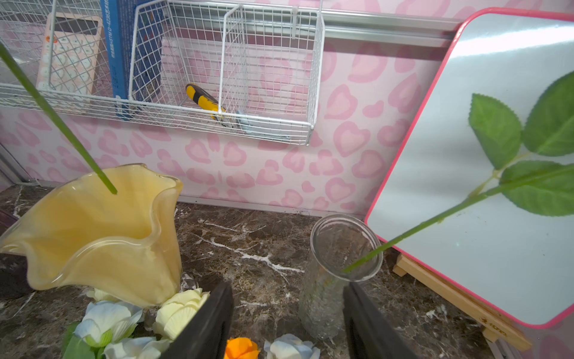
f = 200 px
| the bluish-white rose near <288, 347> vertical alignment error from the tool axis, hand camera | 0.219 m down |
| measured fingertip distance to the white rose near <110, 319> | 0.335 m |
| the whiteboard near <503, 251> left-right offset from the gripper axis | 0.325 m to the right |
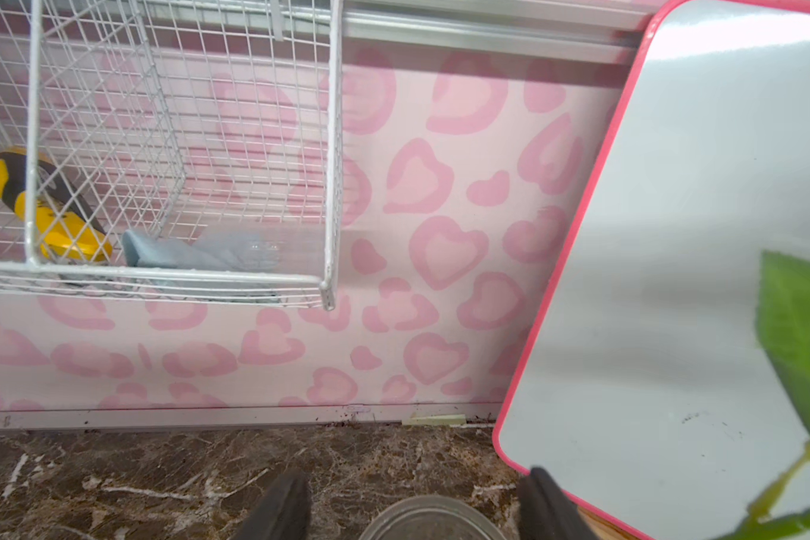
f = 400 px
| the whiteboard near <794, 137> vertical alignment error from the tool axis, hand camera | 0.048 m up |
| the whiteboard near <794, 137> left-right offset from the gripper axis | 0.219 m to the right |
